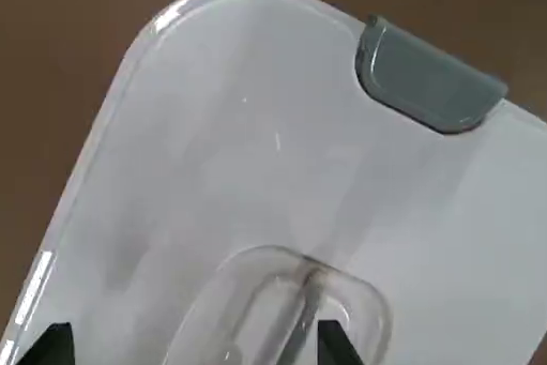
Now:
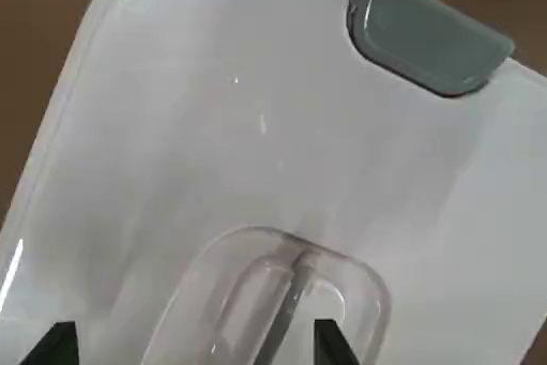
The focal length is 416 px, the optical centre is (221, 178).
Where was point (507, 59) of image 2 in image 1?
[501, 100]
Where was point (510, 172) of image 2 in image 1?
[503, 202]
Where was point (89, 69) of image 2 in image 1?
[125, 103]
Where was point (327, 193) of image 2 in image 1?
[333, 217]
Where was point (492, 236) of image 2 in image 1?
[487, 260]
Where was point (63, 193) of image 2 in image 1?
[98, 211]
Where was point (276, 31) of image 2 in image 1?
[291, 73]
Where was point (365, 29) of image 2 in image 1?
[371, 72]
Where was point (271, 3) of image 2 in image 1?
[287, 48]
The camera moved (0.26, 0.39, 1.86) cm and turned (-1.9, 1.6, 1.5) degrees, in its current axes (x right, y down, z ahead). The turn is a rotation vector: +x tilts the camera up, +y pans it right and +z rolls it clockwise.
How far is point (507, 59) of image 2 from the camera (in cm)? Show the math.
Same point in image 1: (501, 100)
Lens distortion: small
Corrected for the turn = (501, 100) rotated by (1.9, -1.6, -1.5) degrees = (484, 80)
Parallax in x = 484 − 507 = -23 px
Pixels from centre = 484 − 221 = 263 px
Depth = (focal length × move right − pixels from centre × move ahead) ÷ parallax = (416 × 0.26 − 263 × 1.86) ÷ (-23) = (108.16 − 489.18) ÷ (-23) = -381.02 ÷ (-23) = 16.6 cm
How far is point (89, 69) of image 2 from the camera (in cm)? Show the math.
Same point in image 1: (125, 103)
Lens distortion: small
Corrected for the turn = (125, 103) rotated by (1.9, -1.6, -1.5) degrees = (110, 91)
Parallax in y = 91 − 69 = 22 px
Pixels from centre = 91 − 178 = -87 px
Depth = (focal length × move down − pixels from centre × move ahead) ÷ parallax = (416 × 0.39 − (-87) × 1.86) ÷ 22 = (162.24 − (-161.82)) ÷ 22 = 324.06 ÷ 22 = 14.7 cm
